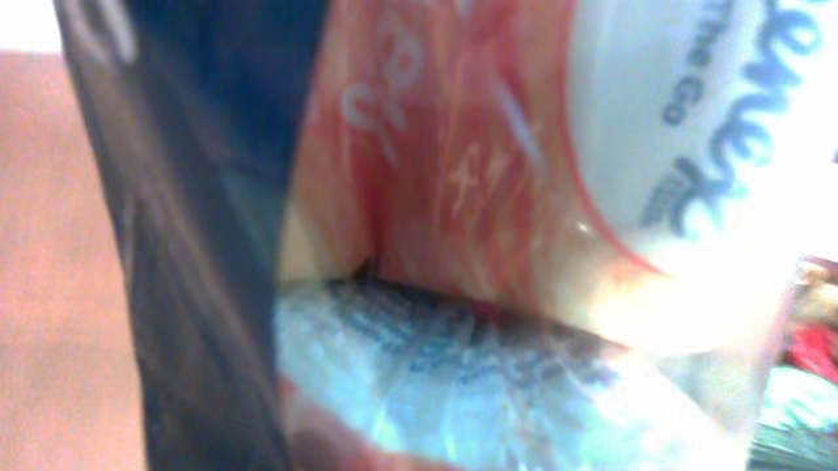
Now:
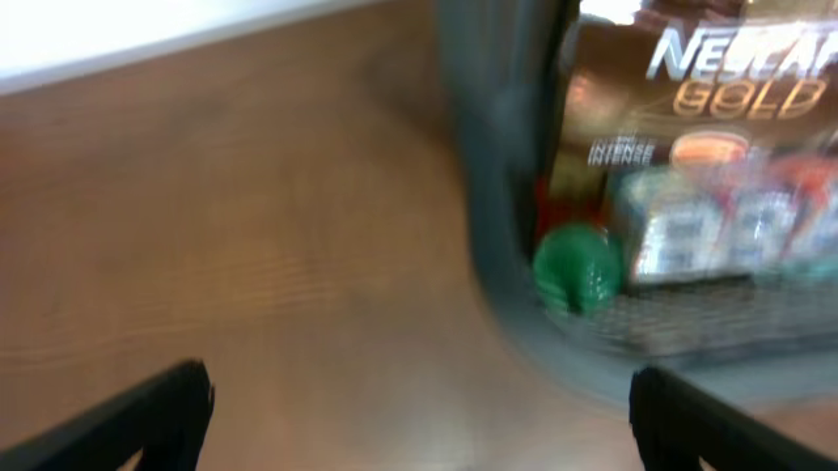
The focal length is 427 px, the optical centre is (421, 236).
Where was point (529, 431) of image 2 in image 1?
out of view
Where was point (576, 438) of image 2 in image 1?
out of view
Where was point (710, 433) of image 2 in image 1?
on the gripper
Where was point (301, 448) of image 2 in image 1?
out of view
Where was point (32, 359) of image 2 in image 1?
out of view
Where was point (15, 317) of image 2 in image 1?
out of view
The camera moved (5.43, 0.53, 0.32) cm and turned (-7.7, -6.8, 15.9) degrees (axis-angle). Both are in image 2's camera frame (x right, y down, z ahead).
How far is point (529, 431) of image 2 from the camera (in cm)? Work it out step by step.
Match in image 1: out of view, so can't triangulate
Depth ≈ 41.3 cm
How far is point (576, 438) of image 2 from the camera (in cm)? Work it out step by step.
Match in image 1: out of view, so can't triangulate
Depth ≈ 40.9 cm
